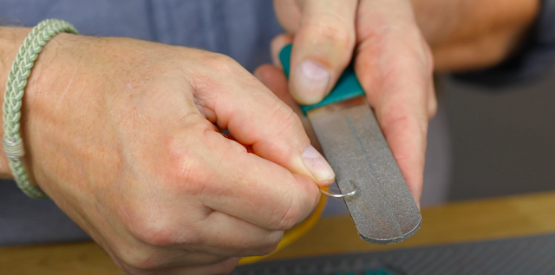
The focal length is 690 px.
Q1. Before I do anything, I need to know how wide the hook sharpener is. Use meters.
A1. 0.024

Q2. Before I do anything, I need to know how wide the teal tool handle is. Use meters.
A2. 0.031

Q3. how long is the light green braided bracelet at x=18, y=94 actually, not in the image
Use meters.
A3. 0.066

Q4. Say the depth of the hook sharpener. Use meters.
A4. 0.286

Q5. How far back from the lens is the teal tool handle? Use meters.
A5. 0.321

